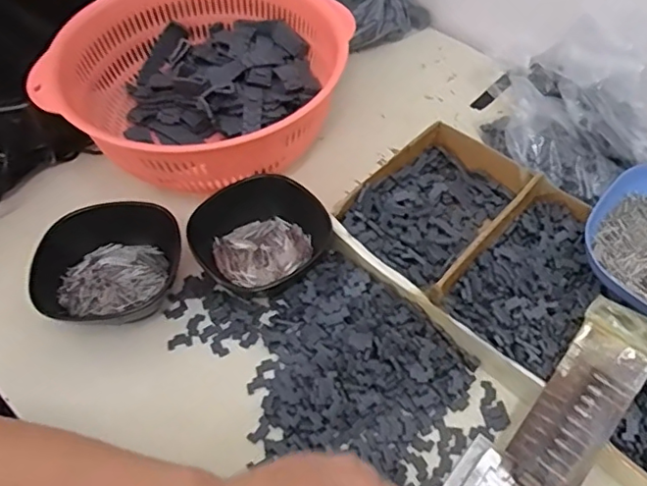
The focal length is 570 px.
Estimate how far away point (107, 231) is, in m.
0.449
